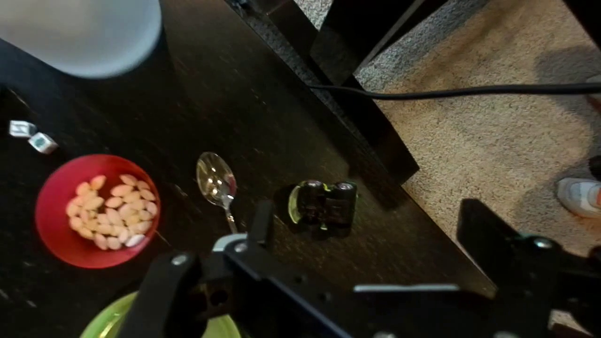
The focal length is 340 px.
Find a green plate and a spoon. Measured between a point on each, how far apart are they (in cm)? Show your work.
Green plate: at (107, 316), depth ~ 38.8 cm
Spoon: at (216, 180), depth ~ 41.6 cm
Gap in the image plane ~ 19.1 cm
Depth gap = 41.6 - 38.8 = 2.8 cm
Distance = sqrt(gap in the image plane**2 + depth gap**2) = sqrt(19.1**2 + 2.8**2) = 19.3 cm
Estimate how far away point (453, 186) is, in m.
0.913
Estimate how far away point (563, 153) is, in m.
0.980
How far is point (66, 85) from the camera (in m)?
0.416
